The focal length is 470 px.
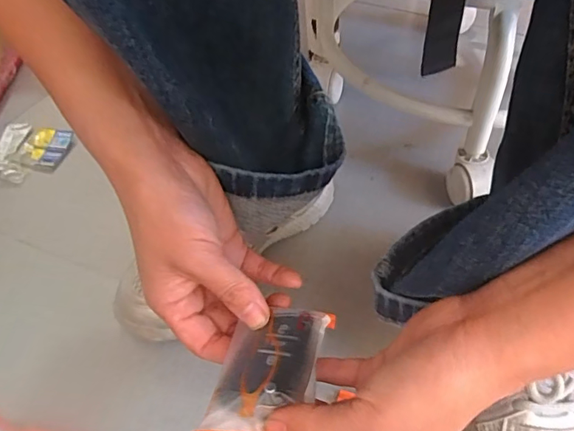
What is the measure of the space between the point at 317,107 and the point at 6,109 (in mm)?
490

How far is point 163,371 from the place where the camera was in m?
0.40

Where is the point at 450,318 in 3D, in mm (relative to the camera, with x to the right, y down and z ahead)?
(72, 46, 195)

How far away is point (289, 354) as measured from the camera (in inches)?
9.28

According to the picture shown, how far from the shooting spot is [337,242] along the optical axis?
483 mm

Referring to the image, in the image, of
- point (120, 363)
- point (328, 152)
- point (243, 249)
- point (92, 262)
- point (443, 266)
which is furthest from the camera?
point (92, 262)

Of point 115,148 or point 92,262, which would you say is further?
point 92,262

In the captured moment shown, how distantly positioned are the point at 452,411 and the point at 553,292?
0.06 metres

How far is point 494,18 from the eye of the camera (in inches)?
15.39

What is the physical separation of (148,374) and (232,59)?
26.5cm

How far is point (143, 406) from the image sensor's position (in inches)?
14.81

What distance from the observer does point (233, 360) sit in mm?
243

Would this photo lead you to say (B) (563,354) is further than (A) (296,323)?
No

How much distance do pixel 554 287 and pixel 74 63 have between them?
245mm

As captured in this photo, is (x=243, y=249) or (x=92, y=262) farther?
(x=92, y=262)

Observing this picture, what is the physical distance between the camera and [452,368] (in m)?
0.17

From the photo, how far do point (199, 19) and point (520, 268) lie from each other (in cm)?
19.3

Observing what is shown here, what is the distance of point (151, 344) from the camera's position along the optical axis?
1.353ft

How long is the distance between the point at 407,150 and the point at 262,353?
38.4 cm

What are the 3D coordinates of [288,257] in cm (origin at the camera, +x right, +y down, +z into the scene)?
(0.4, 4.5, 48.1)

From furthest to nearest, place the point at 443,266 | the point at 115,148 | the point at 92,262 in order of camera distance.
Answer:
the point at 92,262
the point at 115,148
the point at 443,266

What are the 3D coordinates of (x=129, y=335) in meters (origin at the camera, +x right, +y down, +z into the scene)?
(-0.137, 0.108, 0.419)

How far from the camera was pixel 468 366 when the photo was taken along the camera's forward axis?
0.17 meters
